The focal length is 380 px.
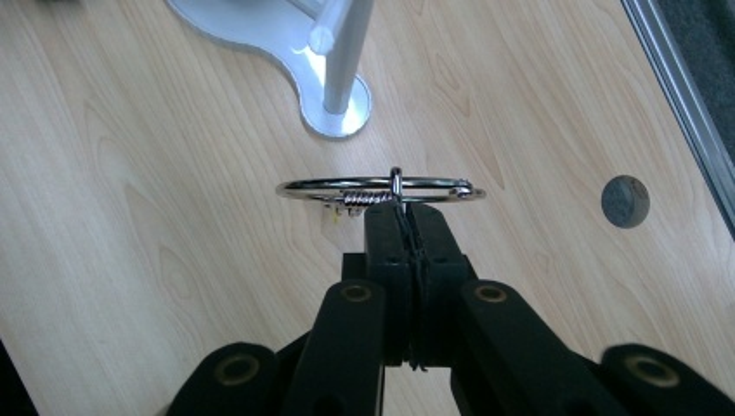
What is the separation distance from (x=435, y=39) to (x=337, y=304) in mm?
315

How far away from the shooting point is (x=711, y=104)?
107.5 cm

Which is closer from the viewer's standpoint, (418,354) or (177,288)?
(418,354)

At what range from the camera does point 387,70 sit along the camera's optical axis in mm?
323

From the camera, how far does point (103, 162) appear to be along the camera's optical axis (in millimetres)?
291

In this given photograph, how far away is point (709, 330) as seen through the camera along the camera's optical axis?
0.355m

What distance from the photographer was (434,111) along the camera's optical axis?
1.071 feet

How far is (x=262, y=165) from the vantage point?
1.004 feet

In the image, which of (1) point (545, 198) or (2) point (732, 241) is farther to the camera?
(2) point (732, 241)

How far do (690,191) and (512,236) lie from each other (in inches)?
7.41

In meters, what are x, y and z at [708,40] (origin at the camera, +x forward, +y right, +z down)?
(1.075, 0.981, -0.483)

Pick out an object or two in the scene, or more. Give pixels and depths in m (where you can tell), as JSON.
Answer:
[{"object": "worktop", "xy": [129, 215], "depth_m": 0.292}, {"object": "ring", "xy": [382, 189]}]

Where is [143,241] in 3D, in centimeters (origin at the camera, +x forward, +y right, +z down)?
(29.2, -17.4, 2.6)

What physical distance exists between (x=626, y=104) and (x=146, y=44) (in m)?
0.426

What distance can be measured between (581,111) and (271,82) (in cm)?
27.9

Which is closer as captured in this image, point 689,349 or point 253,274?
point 253,274

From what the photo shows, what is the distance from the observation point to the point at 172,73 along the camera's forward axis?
0.301m

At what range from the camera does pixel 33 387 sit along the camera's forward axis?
0.917 ft
